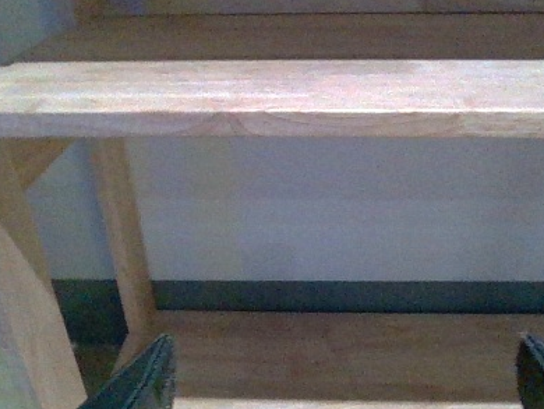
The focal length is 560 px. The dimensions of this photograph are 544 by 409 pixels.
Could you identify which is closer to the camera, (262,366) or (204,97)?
(204,97)

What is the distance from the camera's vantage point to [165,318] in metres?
0.80

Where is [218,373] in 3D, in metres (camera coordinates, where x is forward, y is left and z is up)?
(0.708, 0.069, -0.218)

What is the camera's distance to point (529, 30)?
49.9 centimetres

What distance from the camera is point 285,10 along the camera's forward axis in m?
0.59

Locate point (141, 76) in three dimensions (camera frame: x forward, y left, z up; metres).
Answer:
(0.410, 0.094, 0.092)

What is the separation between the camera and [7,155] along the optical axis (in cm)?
41.9

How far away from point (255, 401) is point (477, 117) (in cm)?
47.3

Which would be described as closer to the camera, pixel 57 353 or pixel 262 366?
pixel 57 353

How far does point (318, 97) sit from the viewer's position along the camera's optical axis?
35.6 centimetres

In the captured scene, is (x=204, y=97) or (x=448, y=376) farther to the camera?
(x=448, y=376)

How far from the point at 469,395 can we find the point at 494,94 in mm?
444

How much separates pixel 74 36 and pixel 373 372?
51.4 centimetres

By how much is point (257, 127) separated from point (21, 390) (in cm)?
31.1

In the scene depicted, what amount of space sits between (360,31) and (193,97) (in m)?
0.21

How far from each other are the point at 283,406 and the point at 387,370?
0.472 ft

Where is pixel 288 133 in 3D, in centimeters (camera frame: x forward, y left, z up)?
(34.1, -1.0, 4.3)

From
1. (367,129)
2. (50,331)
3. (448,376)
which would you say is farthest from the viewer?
(448,376)

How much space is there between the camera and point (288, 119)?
0.34m

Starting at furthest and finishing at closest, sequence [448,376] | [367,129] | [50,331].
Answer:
[448,376], [50,331], [367,129]

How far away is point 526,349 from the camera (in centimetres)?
9.3

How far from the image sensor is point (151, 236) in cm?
77.5

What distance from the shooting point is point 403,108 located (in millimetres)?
332
